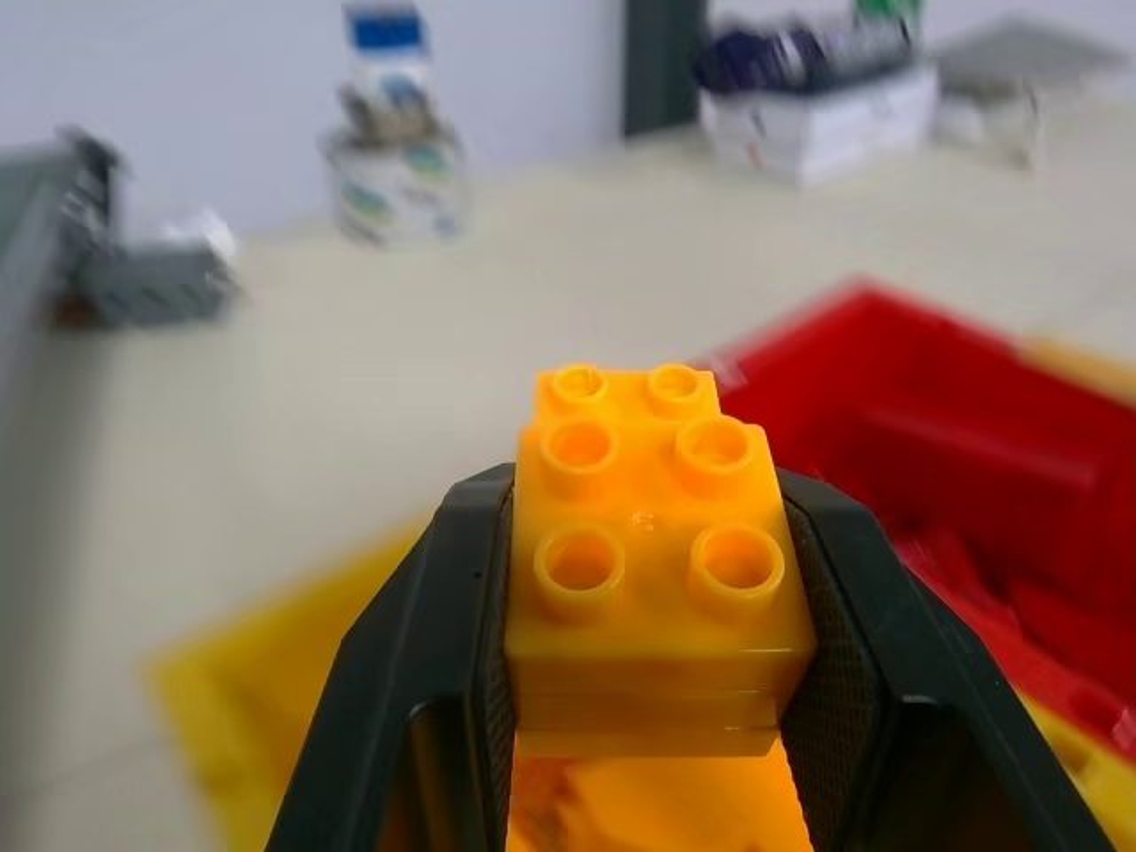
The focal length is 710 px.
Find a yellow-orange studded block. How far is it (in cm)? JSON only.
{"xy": [661, 638], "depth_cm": 7.1}
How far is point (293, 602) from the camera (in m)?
0.14
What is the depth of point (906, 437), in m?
0.21
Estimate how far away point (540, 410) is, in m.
0.10
